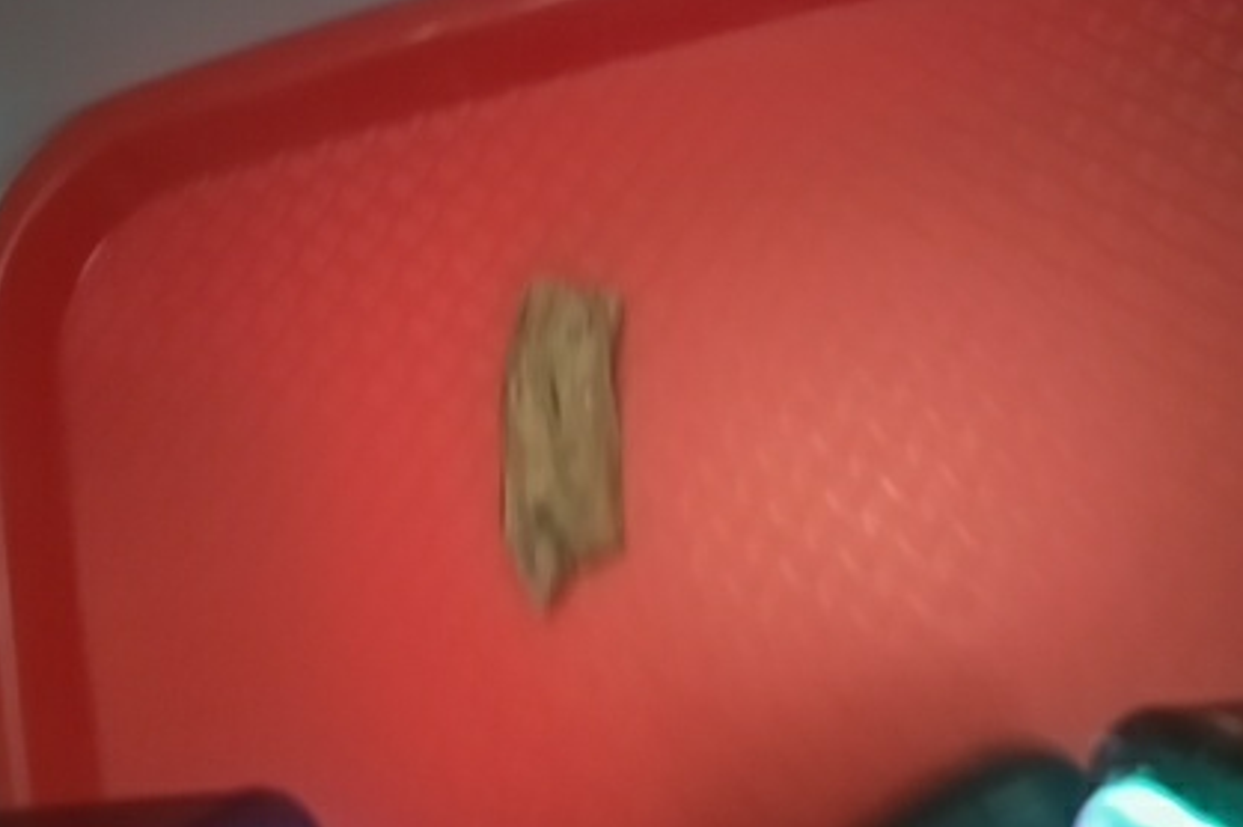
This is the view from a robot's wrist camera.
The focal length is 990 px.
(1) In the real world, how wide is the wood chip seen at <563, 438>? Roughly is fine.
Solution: 2 centimeters
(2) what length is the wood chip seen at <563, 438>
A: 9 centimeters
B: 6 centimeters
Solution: B
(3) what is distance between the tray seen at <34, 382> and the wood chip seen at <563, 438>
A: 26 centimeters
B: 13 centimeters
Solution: B
